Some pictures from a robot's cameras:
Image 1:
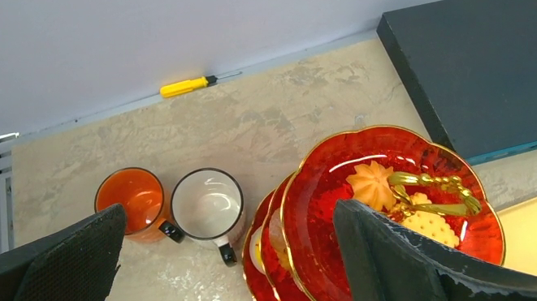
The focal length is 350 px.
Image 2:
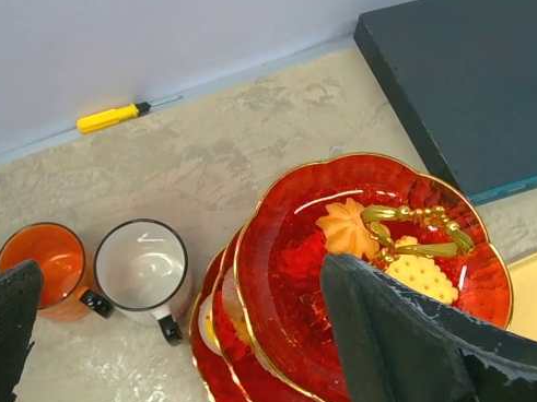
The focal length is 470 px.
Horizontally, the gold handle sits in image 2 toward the right.
